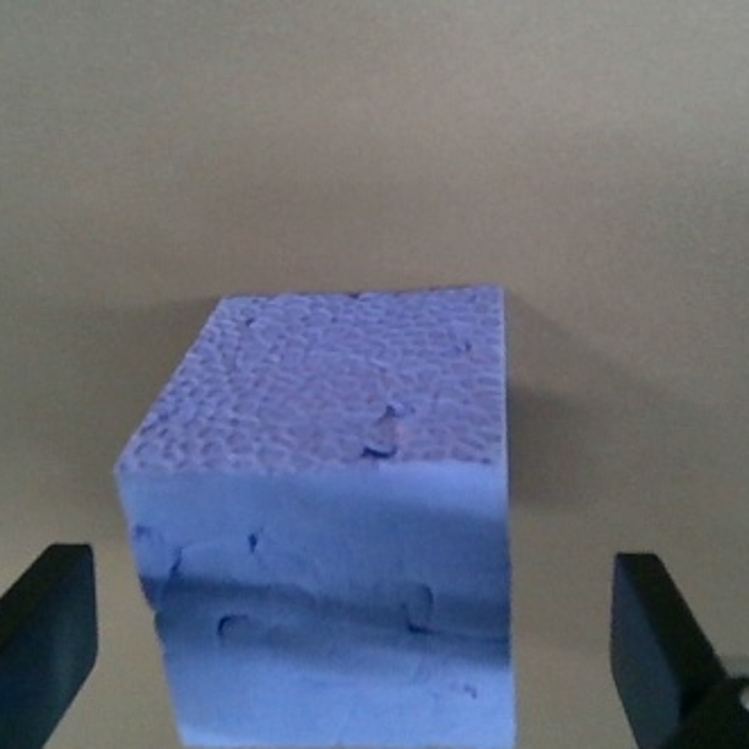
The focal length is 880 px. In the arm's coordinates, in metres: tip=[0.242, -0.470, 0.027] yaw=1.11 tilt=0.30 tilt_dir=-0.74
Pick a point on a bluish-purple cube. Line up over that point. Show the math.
Bluish-purple cube: pixel (323, 548)
Spot straight below the gripper: (355, 596)
Gap right in the picture ≈ 0.000 m
Gap up in the picture ≈ 0.031 m
Picture right, in the arm's axes = (cos(yaw), sin(yaw)) = (cos(1.11), sin(1.11)) = (0.445, 0.896)
Picture up, in the arm's axes = (-sin(yaw), cos(yaw)) = (-0.896, 0.445)
Move = gap right · picture right + gap up · picture up = 0.000 · (0.445, 0.896) + 0.031 · (-0.896, 0.445) = (-0.028, 0.014) m
New position = tip + move = (0.242, -0.470) + (-0.028, 0.014) = (0.214, -0.456) m
Length of the move = √((-0.028)² + 0.014²) = 0.031 m
Lined up before the move (within 0.02 m)? 0.031 ≥ 0.02, so no
